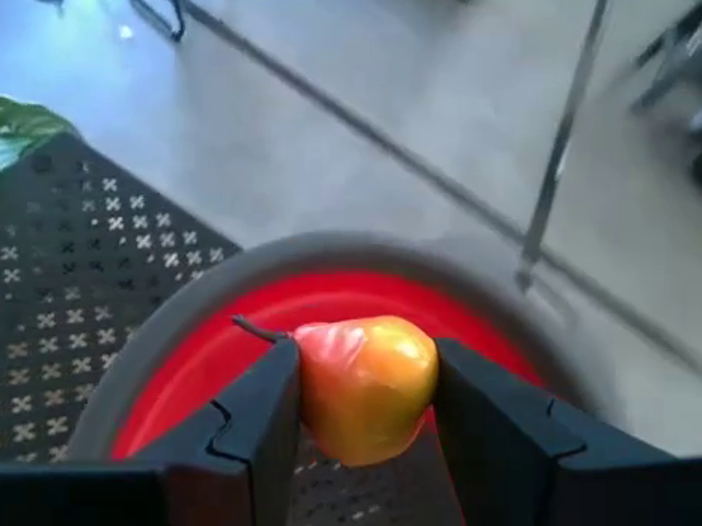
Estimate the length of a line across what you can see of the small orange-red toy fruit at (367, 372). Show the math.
Real span ≈ 2.7 cm
Endpoints: (358, 320), (383, 460)
Span in pixels = √((383 - 358)² + (460 - 320)²) = 142 px
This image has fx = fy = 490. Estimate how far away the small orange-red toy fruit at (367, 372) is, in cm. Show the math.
Distance from the camera = focal length · real span / span in pixels = 490 · 2.7 / 142 = 9.3 cm
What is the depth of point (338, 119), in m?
1.834
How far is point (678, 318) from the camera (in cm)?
213.0
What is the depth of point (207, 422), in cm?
6.6
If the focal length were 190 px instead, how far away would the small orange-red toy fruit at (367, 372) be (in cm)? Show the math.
Distance from the camera = focal length · real span / span in pixels = 190 · 2.7 / 142 = 3.6 cm
